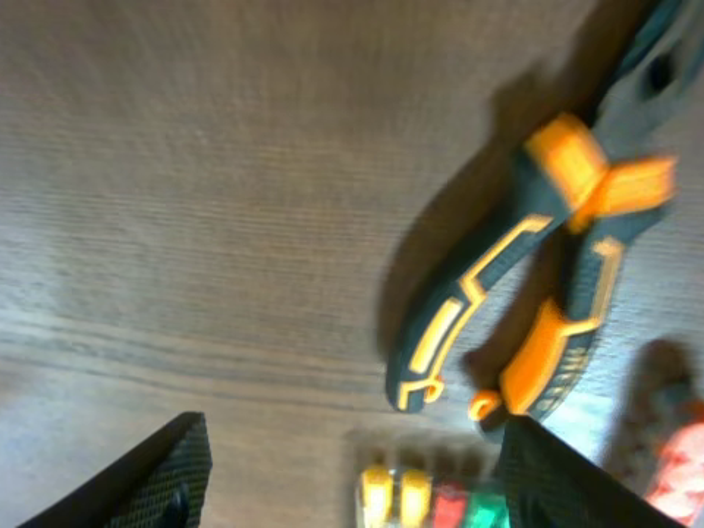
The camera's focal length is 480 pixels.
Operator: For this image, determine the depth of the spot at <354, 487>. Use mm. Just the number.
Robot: 211
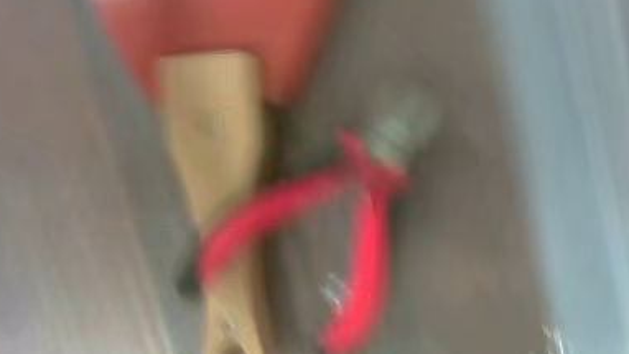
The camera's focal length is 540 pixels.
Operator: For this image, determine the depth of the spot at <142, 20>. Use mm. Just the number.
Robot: 208
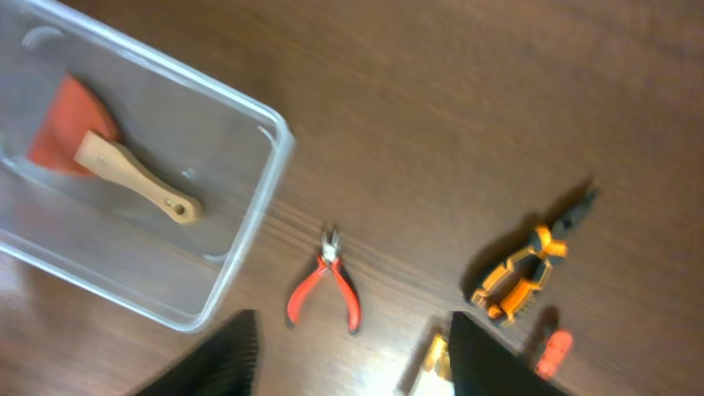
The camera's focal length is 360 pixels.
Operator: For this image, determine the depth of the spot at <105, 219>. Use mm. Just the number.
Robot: 370
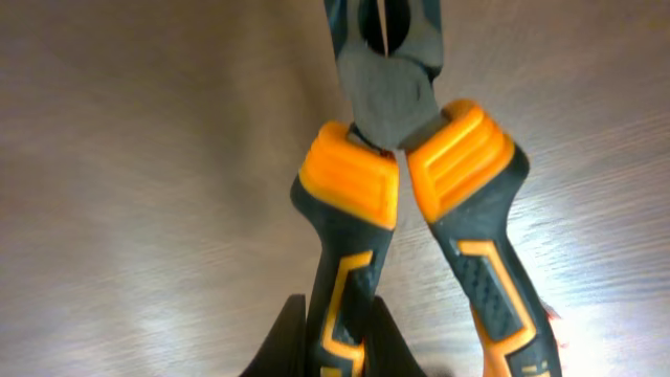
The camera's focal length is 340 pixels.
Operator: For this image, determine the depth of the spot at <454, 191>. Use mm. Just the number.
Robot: 66
